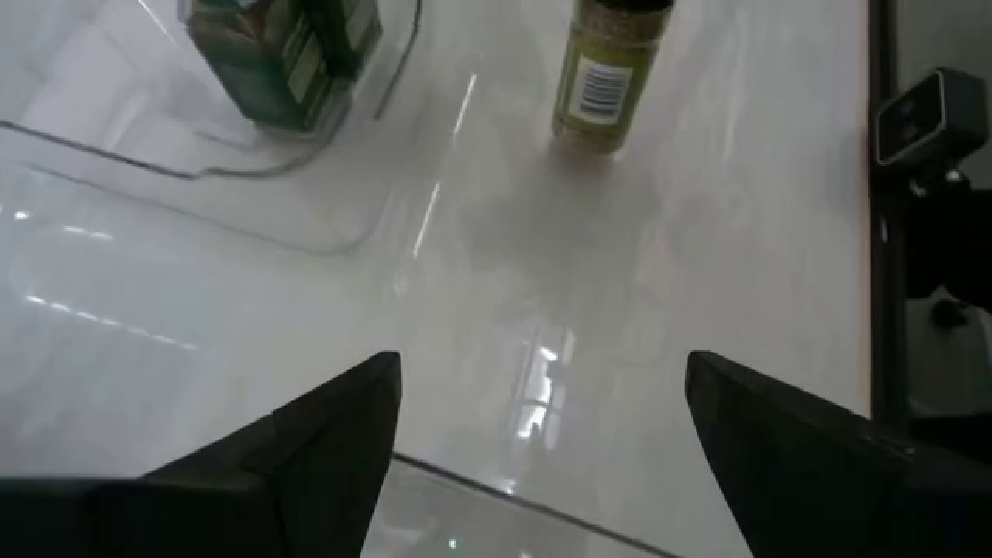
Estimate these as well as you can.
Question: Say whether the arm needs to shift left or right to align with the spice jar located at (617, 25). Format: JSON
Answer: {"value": "right"}

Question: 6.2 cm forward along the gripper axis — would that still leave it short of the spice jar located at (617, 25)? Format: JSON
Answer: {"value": true}

